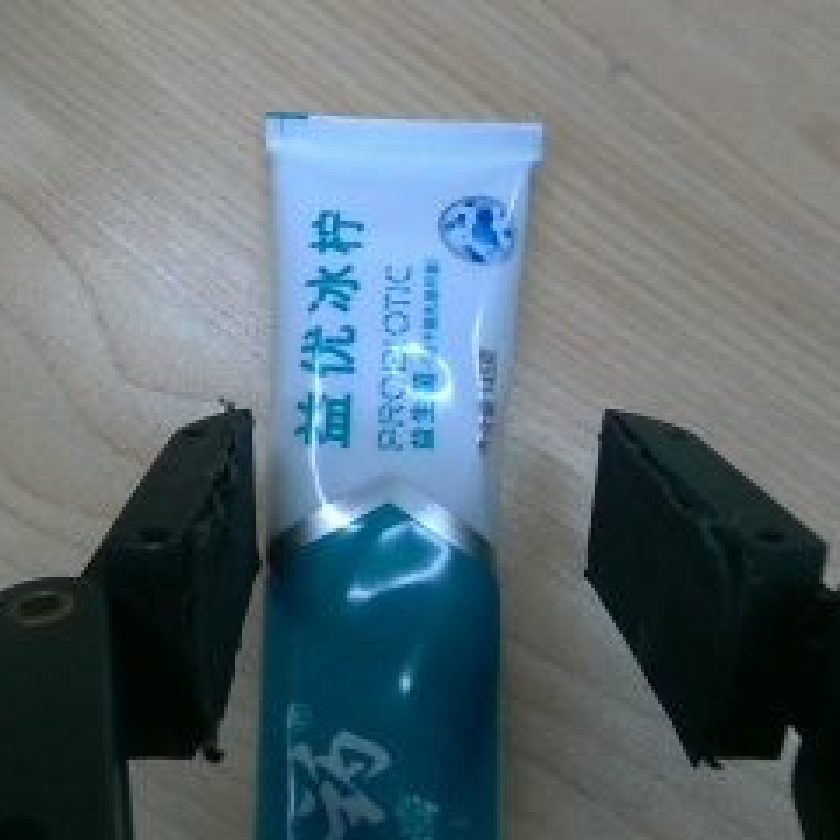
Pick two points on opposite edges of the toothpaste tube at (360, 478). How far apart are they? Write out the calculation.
Physical size: about 3.2 cm
Opposite edges: (272, 477), (496, 480)
Size in the image = sqrt((496 - 272)^2 + (480 - 477)^2) = 224 px
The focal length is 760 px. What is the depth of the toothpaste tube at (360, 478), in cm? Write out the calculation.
Distance = focal length * physical size / size in the image = 760 * 3.2 / 224 = 10.9 cm
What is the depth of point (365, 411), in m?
0.109
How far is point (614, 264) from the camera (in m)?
0.131
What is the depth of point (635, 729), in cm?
11.9
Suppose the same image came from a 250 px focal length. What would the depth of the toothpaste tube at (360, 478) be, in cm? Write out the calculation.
Distance = focal length * physical size / size in the image = 250 * 3.2 / 224 = 3.6 cm
